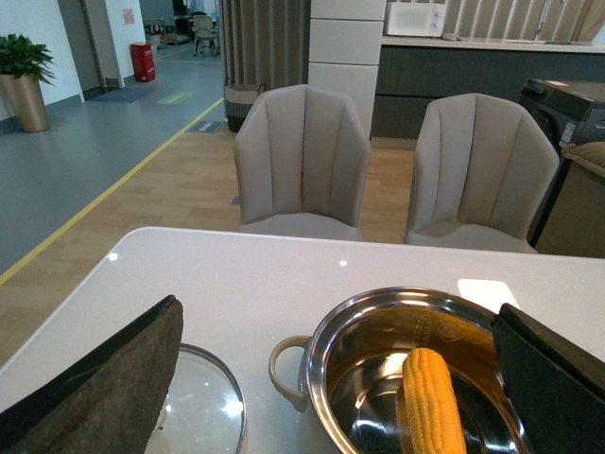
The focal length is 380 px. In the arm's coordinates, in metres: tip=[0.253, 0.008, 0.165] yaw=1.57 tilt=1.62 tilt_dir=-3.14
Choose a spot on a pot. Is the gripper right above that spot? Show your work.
Pot: pixel (326, 331)
Going straight down, the gripper lands: below the image
Error right in the image ≈ 0.023 m
Error up in the image ≈ 0.218 m
Image right, in the arm's axes = (cos(yaw), sin(yaw)) = (cos(1.57), sin(1.57)) = (0.001, 1.000)
Image up, in the arm's axes = (-sin(yaw), cos(yaw)) = (-1.000, 0.001)
Move = error right × image right + error up × image up = 0.023 × (0.001, 1.000) + 0.218 × (-1.000, 0.001) = (-0.218, 0.023) m
Goal = tip + move = (0.253, 0.008) + (-0.218, 0.023) = (0.035, 0.031) m
Length of the move = √((-0.218)² + 0.023²) = 0.219 m
Lined up (within 0.02 m)? 0.219 ≥ 0.02, so no
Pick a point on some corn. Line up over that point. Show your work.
Corn: pixel (434, 402)
Going straight down, the gripper lands: below the image
Error right in the image ≈ 0.117 m
Error up in the image ≈ 0.148 m
Image right, in the arm's axes = (cos(yaw), sin(yaw)) = (cos(1.57), sin(1.57)) = (0.001, 1.000)
Image up, in the arm's axes = (-sin(yaw), cos(yaw)) = (-1.000, 0.001)
Move = error right × image right + error up × image up = 0.117 × (0.001, 1.000) + 0.148 × (-1.000, 0.001) = (-0.148, 0.117) m
Goal = tip + move = (0.253, 0.008) + (-0.148, 0.117) = (0.105, 0.125) m
Length of the move = √((-0.148)² + 0.117²) = 0.189 m
Already lined up (within 0.02 m)? 0.189 ≥ 0.02, so no
